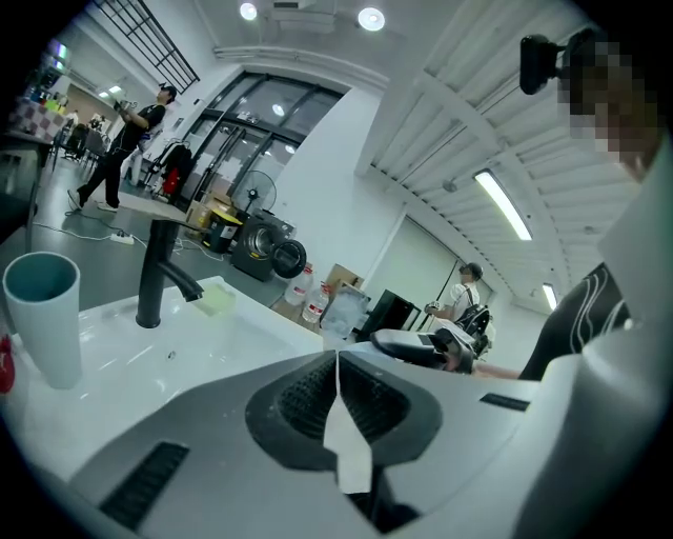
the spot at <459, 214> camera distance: 2.6m
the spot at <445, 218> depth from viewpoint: 3.0m
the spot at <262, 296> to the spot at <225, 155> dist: 3.7m
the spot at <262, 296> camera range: 1.8m
